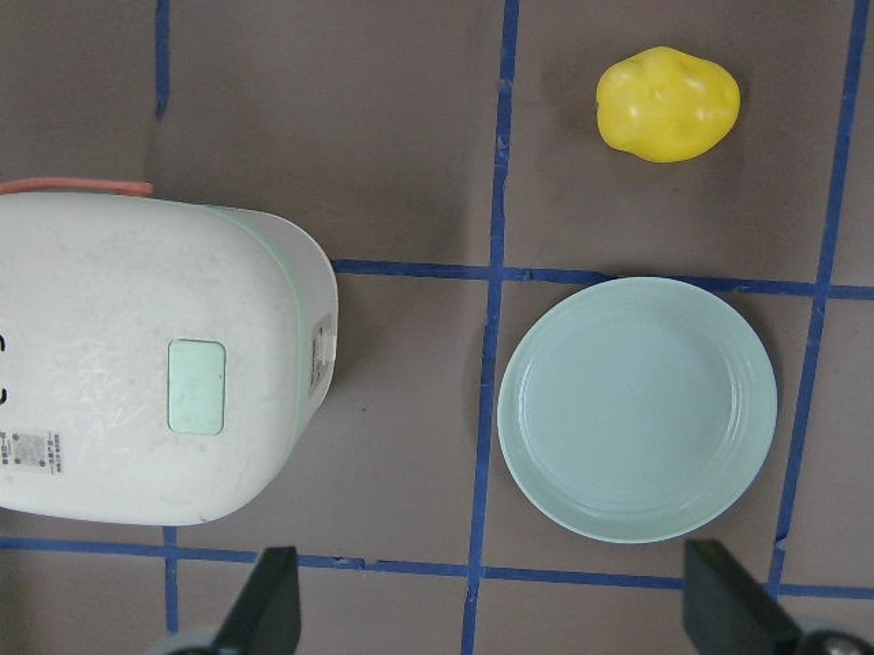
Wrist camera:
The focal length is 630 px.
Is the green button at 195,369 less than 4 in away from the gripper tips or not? no
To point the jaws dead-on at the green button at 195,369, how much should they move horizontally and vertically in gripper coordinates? left by 4.9 in, then up by 1.1 in
